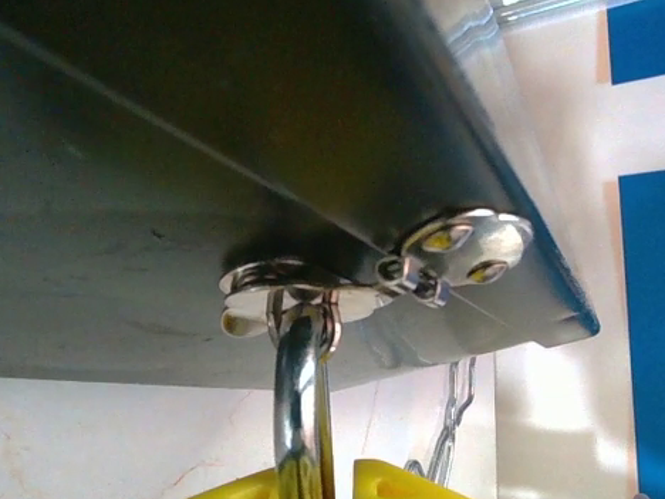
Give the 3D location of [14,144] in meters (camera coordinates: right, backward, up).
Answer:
(-0.030, -0.053, 0.010)

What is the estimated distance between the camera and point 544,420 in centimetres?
62.1

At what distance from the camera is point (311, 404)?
0.07 metres

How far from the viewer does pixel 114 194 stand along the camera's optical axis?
0.200 ft

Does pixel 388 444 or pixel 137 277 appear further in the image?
pixel 388 444

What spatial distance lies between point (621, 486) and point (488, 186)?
2.086 ft

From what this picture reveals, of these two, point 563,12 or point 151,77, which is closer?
point 151,77

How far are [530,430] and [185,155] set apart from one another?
65.3 cm

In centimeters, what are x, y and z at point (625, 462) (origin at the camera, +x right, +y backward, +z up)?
(30.6, -57.7, -22.3)

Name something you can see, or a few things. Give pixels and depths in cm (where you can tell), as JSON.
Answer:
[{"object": "small chain", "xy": [455, 398]}, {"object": "hasp", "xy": [284, 285], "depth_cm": 7.4}, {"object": "silver shackle", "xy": [299, 414], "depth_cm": 6.4}]

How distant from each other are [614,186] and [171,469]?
61.7 centimetres

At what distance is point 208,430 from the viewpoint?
19.1 centimetres

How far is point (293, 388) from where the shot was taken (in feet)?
0.21

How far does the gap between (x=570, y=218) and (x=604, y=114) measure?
0.13 metres

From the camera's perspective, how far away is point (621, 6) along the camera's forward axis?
0.69 metres

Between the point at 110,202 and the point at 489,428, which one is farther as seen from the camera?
the point at 489,428

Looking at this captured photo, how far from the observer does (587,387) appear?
2.000 ft

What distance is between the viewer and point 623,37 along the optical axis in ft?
2.23
